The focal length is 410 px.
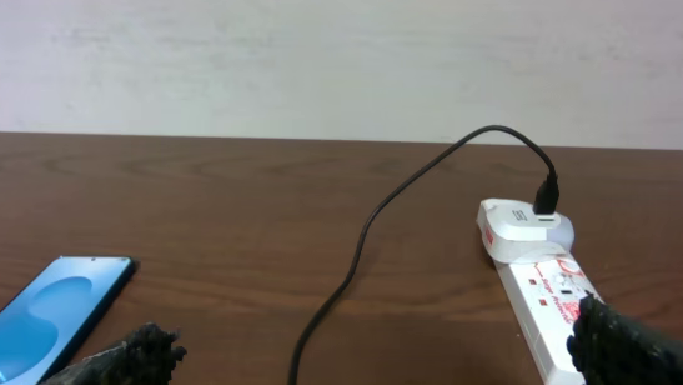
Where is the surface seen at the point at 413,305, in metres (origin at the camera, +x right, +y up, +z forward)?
(0.059, -0.092, 0.326)

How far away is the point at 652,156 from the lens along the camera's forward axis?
0.569m

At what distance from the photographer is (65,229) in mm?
424

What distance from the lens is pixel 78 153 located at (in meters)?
0.585

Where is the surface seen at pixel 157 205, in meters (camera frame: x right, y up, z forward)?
(-0.206, -0.015, 0.464)

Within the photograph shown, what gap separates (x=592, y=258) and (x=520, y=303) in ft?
0.403

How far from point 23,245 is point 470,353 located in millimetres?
423

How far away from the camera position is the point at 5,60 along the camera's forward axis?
60.0 centimetres

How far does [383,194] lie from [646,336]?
0.413 meters

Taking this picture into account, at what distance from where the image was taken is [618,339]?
0.244 feet

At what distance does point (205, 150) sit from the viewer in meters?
0.592

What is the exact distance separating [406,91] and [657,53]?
331mm

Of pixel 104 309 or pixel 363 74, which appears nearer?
pixel 104 309

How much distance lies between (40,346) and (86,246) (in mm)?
132

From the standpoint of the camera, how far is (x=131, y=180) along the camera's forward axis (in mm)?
514

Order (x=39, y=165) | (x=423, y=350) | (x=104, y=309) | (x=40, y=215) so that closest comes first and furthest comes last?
1. (x=423, y=350)
2. (x=104, y=309)
3. (x=40, y=215)
4. (x=39, y=165)

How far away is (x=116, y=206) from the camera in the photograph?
462 mm

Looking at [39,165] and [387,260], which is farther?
[39,165]

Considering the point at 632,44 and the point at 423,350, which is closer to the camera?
the point at 423,350

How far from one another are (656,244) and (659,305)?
0.099m

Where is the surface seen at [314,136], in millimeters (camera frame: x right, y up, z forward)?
(-40, 83, 615)

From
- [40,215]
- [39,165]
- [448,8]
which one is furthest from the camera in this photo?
[39,165]

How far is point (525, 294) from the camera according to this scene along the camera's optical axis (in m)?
0.299
